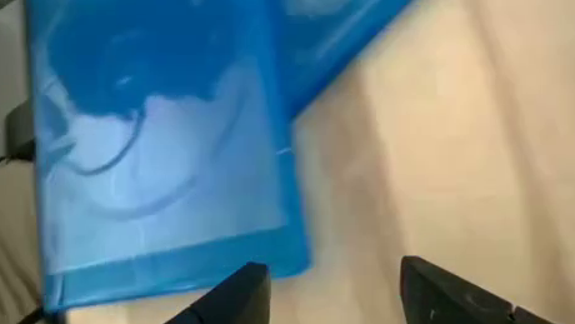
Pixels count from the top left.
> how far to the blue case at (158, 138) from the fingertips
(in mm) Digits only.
102
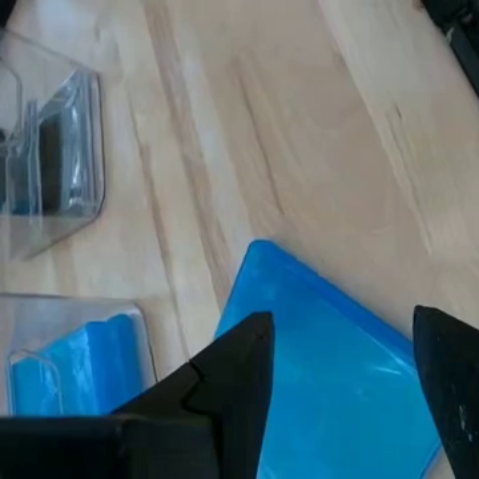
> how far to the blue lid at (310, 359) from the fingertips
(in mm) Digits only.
106
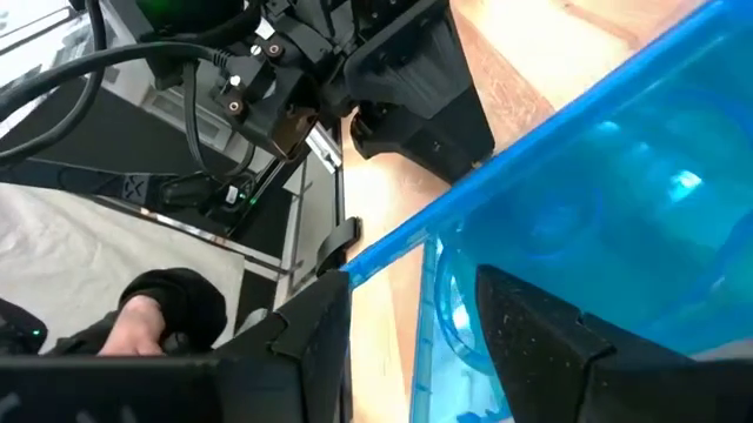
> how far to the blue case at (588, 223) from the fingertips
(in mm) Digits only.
90
